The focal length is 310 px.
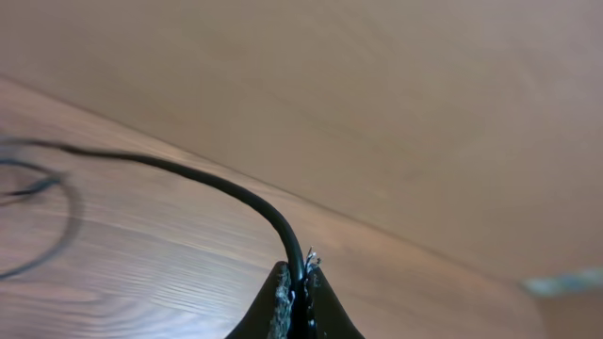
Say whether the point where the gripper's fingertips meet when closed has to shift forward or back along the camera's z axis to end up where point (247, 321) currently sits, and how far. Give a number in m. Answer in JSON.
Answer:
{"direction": "back", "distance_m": 0.036}

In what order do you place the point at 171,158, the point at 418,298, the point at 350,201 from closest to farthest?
the point at 171,158 → the point at 350,201 → the point at 418,298

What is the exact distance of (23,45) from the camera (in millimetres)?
407

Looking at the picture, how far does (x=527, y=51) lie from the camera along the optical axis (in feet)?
1.19

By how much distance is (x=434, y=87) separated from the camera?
41.3cm

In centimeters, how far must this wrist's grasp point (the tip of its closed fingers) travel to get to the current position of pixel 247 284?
43.1

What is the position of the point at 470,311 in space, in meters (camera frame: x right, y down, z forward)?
(0.420, 0.353, 0.759)

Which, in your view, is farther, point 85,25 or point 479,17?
point 85,25

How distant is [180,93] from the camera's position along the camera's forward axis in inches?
17.80

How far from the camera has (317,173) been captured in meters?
0.58

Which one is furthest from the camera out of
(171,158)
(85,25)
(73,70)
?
(171,158)

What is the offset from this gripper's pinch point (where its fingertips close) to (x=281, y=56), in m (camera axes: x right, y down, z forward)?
(-0.027, -0.181, 0.299)

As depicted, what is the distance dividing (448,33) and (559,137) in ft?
0.89

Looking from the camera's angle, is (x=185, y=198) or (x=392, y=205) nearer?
(x=185, y=198)

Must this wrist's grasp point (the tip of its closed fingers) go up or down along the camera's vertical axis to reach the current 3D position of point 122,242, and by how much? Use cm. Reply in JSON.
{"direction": "down", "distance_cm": 6.7}

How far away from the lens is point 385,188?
60.1 cm

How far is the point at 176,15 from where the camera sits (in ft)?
1.19

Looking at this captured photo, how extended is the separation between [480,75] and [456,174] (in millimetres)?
210

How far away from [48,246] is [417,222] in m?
0.66

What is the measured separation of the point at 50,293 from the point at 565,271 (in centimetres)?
113.7

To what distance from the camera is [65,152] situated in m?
0.44

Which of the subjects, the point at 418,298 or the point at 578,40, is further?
the point at 418,298

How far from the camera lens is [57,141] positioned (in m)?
0.44

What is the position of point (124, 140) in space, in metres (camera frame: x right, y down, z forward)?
(-0.292, -0.048, 0.498)

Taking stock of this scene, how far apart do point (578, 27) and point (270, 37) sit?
1.145 feet

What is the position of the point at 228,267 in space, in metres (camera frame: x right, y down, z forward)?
(-0.119, 0.156, 0.487)

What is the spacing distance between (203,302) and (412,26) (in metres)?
0.46
